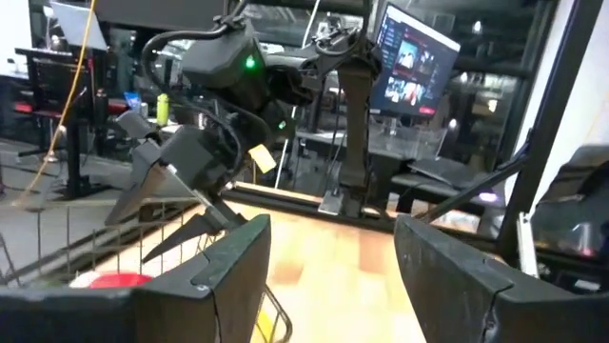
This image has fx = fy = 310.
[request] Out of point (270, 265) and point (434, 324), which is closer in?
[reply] point (434, 324)
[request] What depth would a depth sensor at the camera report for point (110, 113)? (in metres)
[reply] 2.11
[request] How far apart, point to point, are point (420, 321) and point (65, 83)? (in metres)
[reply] 2.44
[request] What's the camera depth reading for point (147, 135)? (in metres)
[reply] 0.30
